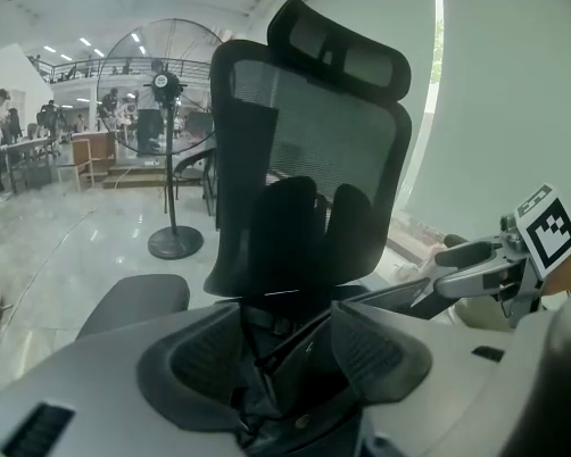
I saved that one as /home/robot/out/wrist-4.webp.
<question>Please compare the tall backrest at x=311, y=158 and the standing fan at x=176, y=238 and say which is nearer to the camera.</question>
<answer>The tall backrest.</answer>
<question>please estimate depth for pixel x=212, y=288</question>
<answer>35.8cm.</answer>
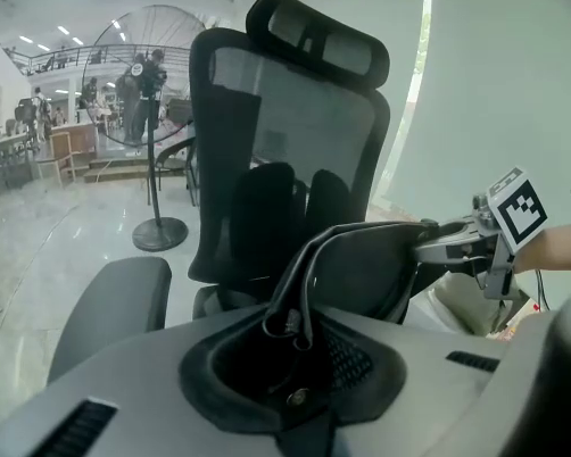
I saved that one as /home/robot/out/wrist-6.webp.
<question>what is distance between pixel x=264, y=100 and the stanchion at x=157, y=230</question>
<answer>131.7cm.</answer>
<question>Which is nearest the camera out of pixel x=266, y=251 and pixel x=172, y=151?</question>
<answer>Pixel x=266, y=251.</answer>
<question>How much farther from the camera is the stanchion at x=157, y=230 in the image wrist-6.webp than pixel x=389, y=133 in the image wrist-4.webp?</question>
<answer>77.4cm.</answer>
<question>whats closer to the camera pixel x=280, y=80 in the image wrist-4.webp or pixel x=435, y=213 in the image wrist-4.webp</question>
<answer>Pixel x=280, y=80 in the image wrist-4.webp.</answer>
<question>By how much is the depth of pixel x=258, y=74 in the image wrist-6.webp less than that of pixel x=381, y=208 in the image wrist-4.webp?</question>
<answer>16.9cm.</answer>
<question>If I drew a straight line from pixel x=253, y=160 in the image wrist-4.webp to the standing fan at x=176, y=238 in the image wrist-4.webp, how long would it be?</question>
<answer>124.7cm.</answer>
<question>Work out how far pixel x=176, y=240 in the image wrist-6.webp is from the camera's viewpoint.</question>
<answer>114.6cm.</answer>
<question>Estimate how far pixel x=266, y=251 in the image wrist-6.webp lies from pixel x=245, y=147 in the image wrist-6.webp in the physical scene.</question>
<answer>23.7cm.</answer>
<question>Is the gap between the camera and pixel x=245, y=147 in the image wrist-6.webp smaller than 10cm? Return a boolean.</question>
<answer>False</answer>
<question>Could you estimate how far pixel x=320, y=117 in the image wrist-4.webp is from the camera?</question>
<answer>32.0cm.</answer>
